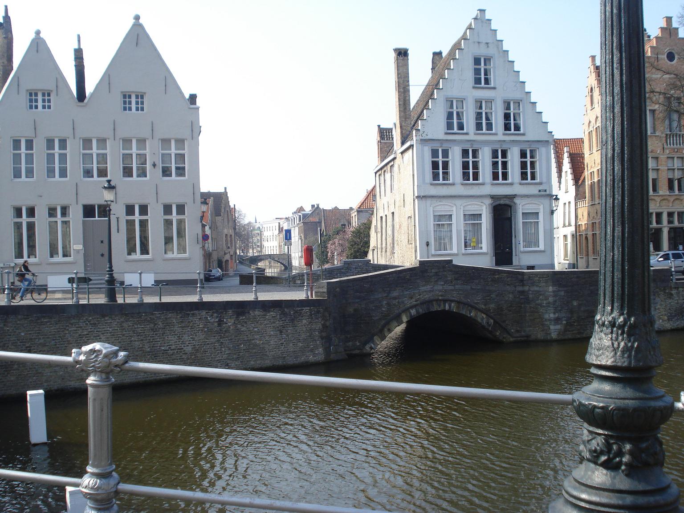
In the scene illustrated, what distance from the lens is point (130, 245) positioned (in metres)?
25.1

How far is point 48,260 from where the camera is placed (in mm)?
24500

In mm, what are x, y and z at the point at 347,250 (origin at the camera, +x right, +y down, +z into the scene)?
(445, -445, 49062)

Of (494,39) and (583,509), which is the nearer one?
(583,509)

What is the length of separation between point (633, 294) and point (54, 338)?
1617 cm

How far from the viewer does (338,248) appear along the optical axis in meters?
57.8

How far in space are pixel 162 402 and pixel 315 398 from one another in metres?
3.68

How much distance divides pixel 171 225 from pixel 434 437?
17023mm

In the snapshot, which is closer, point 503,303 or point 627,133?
point 627,133

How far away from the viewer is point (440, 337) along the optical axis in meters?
24.6

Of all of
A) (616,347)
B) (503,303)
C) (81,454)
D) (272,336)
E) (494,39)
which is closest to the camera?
(616,347)

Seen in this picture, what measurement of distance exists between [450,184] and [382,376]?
15.4 meters

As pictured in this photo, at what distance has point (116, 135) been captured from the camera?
2512cm

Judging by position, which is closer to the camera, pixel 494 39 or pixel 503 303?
pixel 503 303

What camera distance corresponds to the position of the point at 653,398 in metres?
2.34

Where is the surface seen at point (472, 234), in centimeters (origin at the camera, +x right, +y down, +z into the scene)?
(642, -110, 3014)

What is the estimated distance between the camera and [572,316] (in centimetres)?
2269

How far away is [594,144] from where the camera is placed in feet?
126

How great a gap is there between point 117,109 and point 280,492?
2020 cm

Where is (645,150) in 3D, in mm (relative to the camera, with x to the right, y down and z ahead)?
(1244, -433, 2512)

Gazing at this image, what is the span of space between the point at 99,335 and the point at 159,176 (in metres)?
10.6

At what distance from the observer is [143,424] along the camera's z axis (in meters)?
13.0

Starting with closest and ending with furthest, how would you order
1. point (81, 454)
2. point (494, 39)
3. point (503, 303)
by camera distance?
point (81, 454)
point (503, 303)
point (494, 39)
